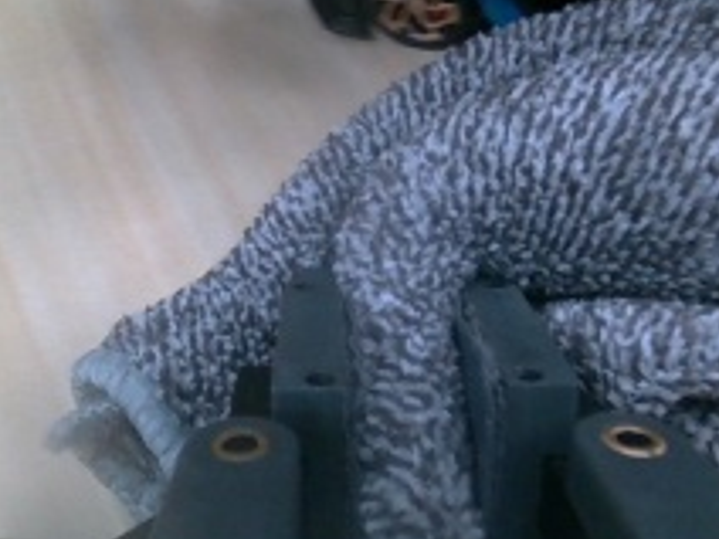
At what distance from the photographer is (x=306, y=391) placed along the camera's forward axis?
2.86 inches

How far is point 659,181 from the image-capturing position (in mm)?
87

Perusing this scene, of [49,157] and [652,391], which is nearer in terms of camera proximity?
[652,391]

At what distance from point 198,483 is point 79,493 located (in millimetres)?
71

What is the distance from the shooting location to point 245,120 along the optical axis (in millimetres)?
153

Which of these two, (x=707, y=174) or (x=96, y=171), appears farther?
(x=96, y=171)

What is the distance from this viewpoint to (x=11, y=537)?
0.396 feet

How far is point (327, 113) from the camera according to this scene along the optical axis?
0.500 feet

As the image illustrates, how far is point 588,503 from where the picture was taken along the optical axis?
0.066 m

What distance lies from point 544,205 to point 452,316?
0.69 inches

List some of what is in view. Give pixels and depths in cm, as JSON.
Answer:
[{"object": "grey knitted cloth", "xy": [700, 198], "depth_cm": 8.6}]

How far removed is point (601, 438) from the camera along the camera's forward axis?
7.0cm

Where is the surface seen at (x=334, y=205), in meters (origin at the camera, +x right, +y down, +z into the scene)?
(-0.004, -0.009, 0.103)

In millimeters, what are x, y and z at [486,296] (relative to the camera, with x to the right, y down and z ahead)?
(15, 3, 91)

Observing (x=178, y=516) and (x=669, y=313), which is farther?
(x=669, y=313)

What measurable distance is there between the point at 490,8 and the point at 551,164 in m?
0.066

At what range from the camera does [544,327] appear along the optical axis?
0.084 meters
